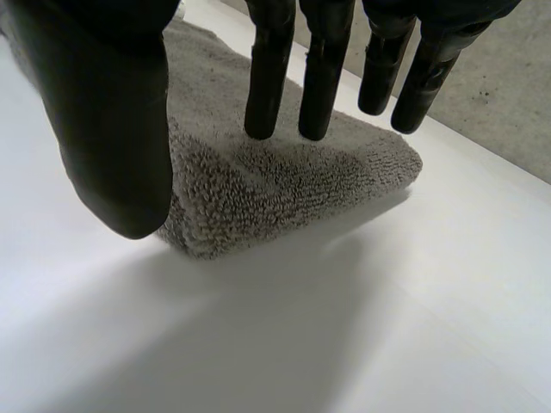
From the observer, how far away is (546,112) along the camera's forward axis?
53.5cm

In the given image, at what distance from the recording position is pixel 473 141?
0.602 metres
